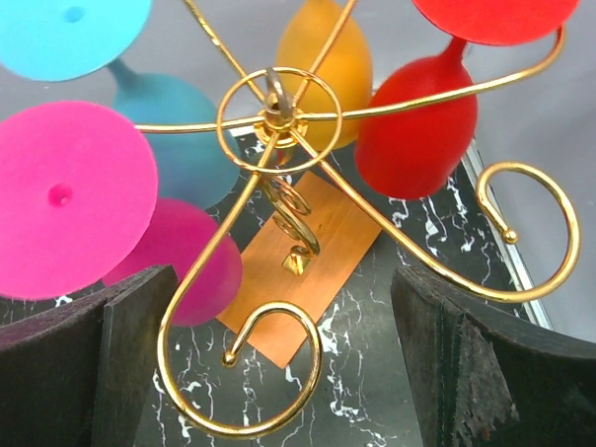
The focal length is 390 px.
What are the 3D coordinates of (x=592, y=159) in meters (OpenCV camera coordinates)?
(0.278, -0.061, 0.361)

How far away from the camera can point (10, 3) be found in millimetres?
171

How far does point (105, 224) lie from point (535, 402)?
0.131m

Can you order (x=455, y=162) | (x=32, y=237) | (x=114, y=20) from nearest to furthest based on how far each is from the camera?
(x=32, y=237), (x=114, y=20), (x=455, y=162)

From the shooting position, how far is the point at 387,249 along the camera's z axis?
1.574 feet

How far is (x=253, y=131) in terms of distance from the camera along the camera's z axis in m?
0.542

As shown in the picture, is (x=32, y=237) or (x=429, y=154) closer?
(x=32, y=237)

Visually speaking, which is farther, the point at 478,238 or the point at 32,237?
the point at 478,238

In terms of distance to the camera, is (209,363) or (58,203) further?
(209,363)

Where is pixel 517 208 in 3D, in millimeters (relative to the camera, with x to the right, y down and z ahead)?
(276, -19, 482)

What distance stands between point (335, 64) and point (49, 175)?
0.190m

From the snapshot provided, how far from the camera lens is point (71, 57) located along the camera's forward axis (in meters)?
0.161

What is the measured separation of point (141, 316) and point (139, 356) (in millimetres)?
12

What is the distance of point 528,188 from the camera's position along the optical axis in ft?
1.507

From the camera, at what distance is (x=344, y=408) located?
42.5cm

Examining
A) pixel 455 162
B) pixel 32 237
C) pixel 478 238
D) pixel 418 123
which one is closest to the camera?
pixel 32 237

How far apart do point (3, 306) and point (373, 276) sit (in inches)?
18.09

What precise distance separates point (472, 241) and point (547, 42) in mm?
228

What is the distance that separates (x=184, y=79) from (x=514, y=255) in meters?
0.456

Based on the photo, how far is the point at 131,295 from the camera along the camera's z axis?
11.1 cm

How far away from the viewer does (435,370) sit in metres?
0.106

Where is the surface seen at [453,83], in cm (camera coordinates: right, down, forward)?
(9.0, -8.1, 22.4)

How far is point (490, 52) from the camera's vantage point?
49.8 cm
